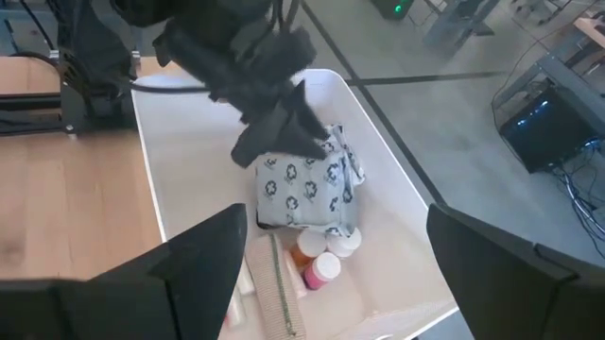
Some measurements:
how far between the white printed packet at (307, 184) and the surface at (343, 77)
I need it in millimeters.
approx 2070 millimeters

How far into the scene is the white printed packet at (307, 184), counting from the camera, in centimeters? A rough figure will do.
Looks like 46 centimeters.

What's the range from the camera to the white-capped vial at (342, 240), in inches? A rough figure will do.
The depth is 18 inches.

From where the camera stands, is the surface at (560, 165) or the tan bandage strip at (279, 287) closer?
The tan bandage strip at (279, 287).

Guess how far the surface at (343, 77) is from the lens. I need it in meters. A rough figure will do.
Maybe 2.37 meters.

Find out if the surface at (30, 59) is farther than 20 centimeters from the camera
Yep

